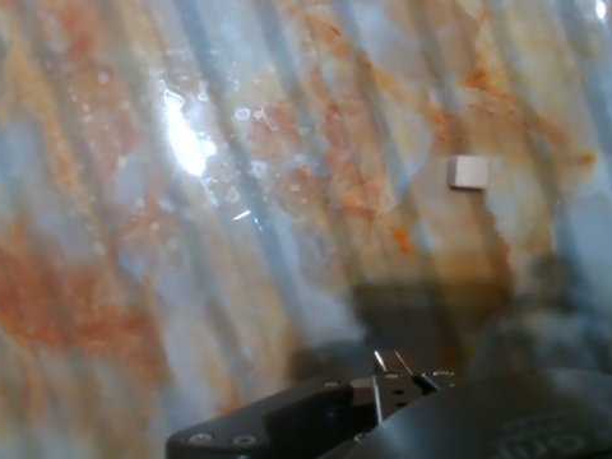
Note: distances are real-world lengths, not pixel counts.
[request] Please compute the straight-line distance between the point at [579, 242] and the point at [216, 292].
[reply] 236 millimetres
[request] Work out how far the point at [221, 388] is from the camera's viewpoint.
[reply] 365 millimetres
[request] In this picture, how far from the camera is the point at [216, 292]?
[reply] 362 millimetres
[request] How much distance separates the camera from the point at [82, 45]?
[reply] 350 millimetres
